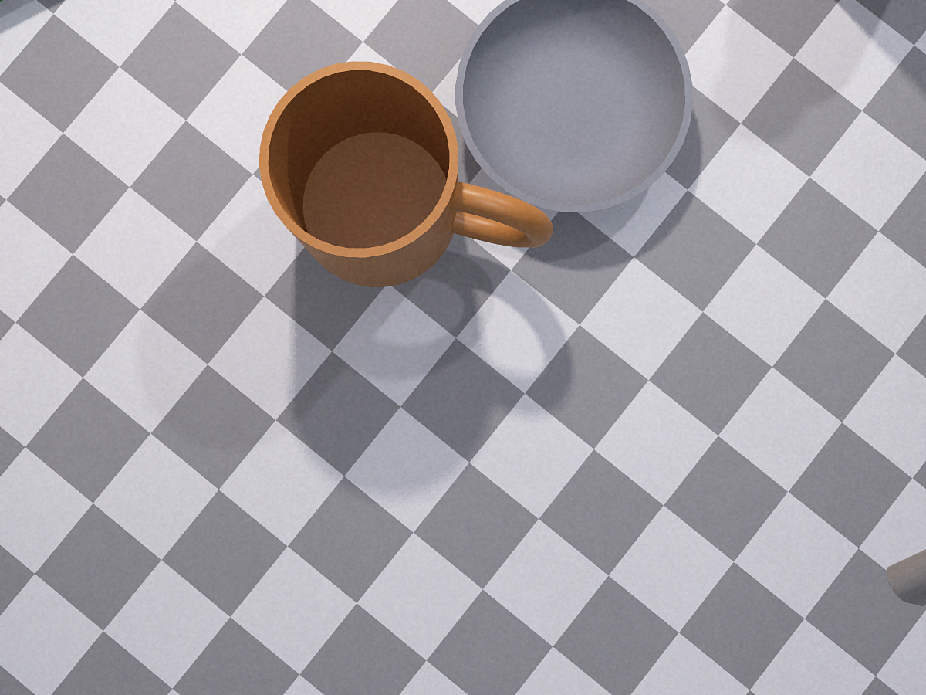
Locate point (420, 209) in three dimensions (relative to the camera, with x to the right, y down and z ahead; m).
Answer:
(-0.017, -0.056, 0.392)

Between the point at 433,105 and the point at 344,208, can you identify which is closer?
the point at 433,105

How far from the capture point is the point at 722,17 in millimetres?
402

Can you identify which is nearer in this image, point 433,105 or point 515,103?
point 433,105

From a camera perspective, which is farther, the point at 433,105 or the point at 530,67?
the point at 530,67

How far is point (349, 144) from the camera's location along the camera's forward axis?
15.50 inches

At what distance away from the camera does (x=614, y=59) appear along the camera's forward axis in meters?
0.396

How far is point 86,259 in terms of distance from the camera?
0.394 m

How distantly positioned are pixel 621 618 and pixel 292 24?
0.906ft

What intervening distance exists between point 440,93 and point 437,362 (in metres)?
0.111

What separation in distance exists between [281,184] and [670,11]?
181 mm

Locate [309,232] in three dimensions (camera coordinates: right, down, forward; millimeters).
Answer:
(-62, -46, 391)

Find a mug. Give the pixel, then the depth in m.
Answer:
(379,177), 0.393 m

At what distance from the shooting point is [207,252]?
394 millimetres

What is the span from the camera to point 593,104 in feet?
1.297

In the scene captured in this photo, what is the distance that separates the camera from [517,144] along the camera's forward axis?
0.393 metres

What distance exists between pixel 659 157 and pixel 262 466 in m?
0.199

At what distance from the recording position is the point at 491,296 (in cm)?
39.4
